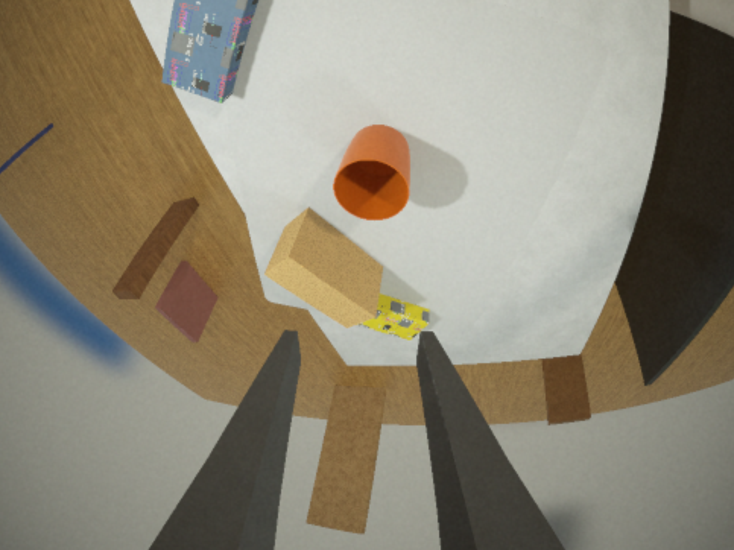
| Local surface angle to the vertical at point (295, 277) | 90 deg |
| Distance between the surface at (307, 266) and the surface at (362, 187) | 117 mm |
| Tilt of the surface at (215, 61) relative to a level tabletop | 0 deg |
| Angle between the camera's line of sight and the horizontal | 39 deg |
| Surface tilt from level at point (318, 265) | 89 deg |
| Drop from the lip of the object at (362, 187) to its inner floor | 79 mm |
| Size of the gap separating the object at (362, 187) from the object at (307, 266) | 97 mm |
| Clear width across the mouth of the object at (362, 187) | 73 mm |
